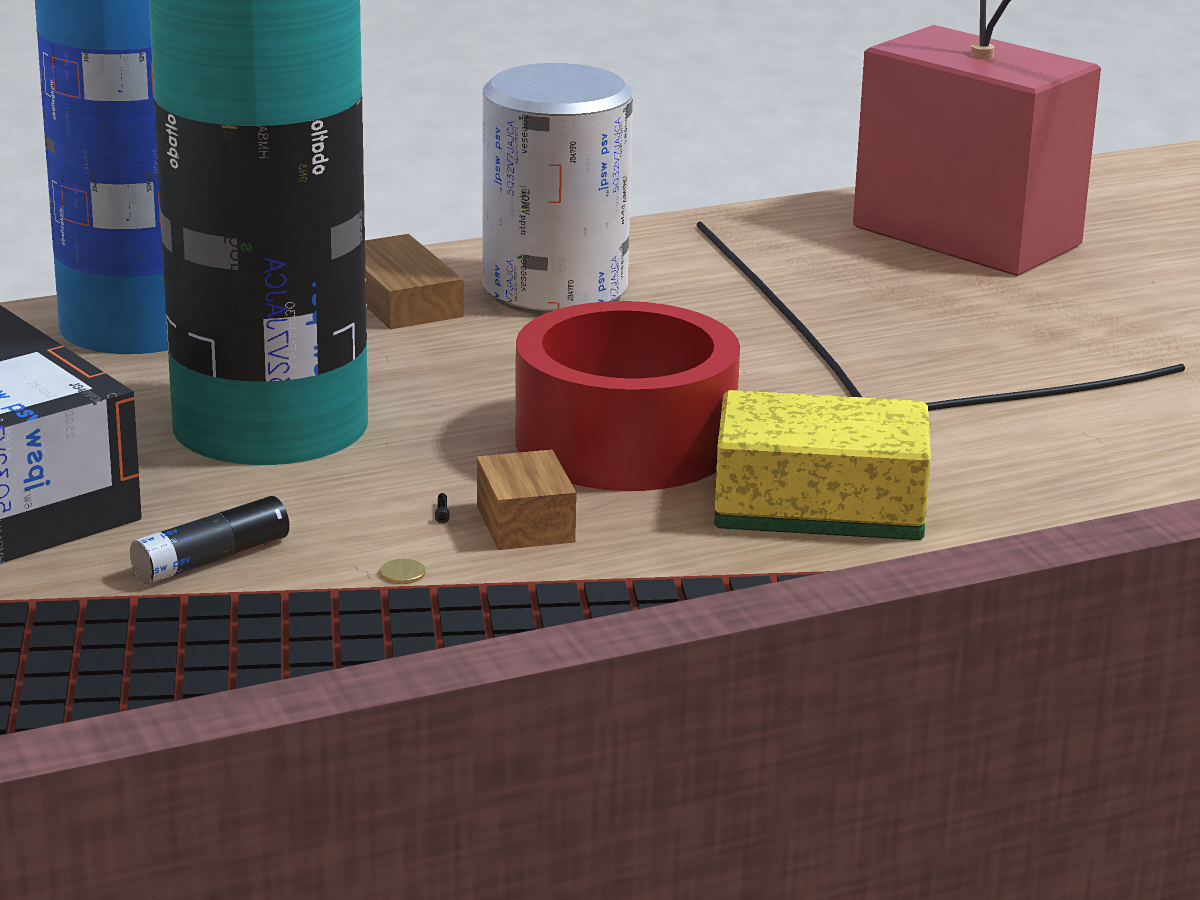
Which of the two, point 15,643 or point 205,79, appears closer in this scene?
point 15,643

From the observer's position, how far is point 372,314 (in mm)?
1293

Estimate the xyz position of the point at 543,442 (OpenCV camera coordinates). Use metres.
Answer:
(-0.025, -0.003, 1.128)

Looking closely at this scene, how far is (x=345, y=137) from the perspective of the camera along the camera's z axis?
1095mm

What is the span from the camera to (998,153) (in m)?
1.339

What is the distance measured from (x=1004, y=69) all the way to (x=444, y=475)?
0.406m

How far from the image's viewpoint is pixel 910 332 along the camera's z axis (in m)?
1.286

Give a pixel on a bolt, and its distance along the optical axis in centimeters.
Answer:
[442,509], 108.7 centimeters

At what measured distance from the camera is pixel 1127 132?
3515 mm

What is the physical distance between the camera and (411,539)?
1075mm

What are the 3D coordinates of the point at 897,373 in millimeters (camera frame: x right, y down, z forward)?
(142, -36, 1240)

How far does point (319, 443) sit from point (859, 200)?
0.399 m

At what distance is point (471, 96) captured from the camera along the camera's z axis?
3597 millimetres

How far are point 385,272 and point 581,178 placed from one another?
0.110m

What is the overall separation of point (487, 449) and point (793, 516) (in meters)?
0.151

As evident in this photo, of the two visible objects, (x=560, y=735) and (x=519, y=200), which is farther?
(x=519, y=200)

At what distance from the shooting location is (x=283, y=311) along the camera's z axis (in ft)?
3.630
